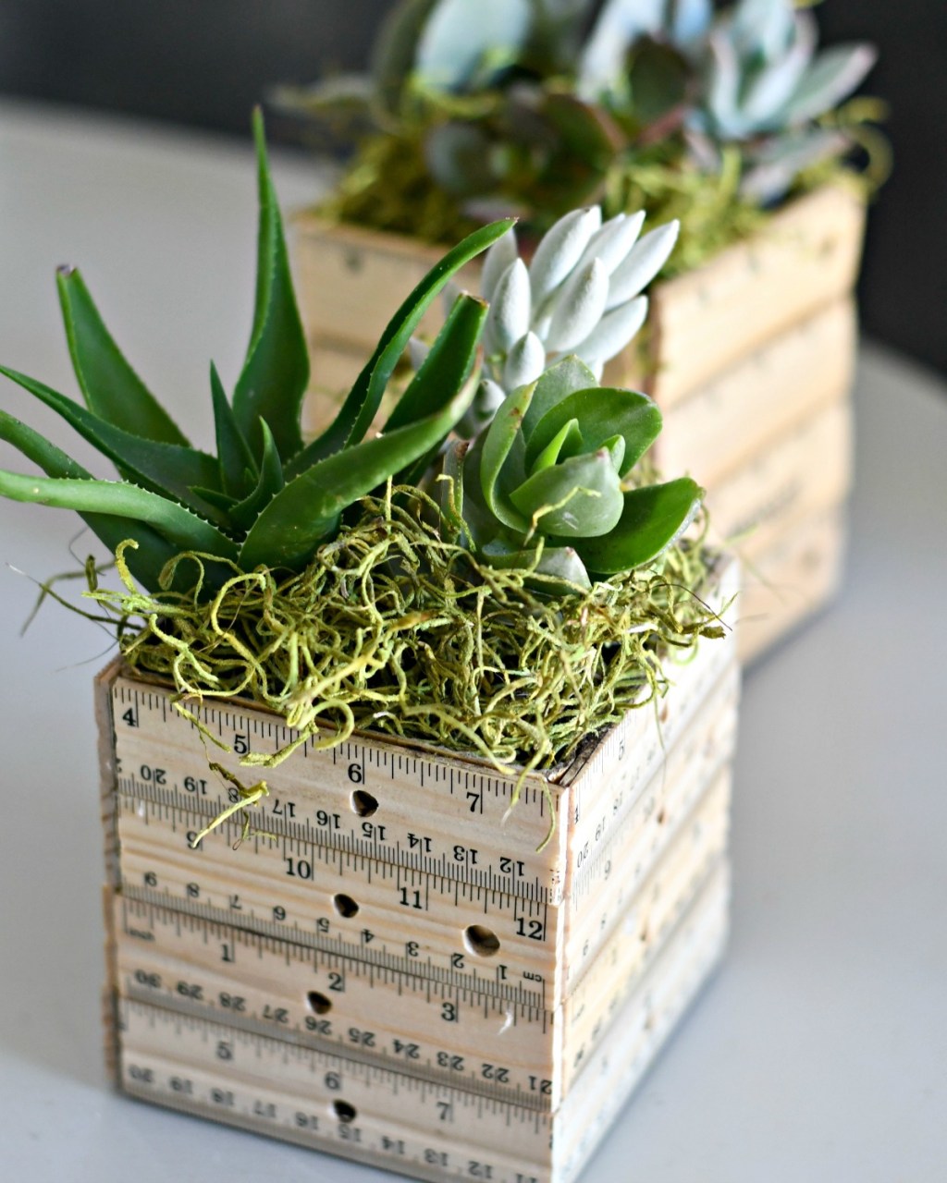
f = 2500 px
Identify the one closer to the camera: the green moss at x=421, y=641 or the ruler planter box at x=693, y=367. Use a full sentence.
In the depth comparison of the green moss at x=421, y=641 and the ruler planter box at x=693, y=367, the closer one is the green moss.

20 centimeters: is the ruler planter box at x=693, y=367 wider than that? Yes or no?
no

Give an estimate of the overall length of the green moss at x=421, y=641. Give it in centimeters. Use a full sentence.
The estimate for the length of the green moss at x=421, y=641 is 11.1 centimeters.

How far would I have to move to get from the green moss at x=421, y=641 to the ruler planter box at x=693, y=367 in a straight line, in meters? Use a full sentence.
Measured point to point, the green moss at x=421, y=641 and the ruler planter box at x=693, y=367 are 0.199 meters apart.

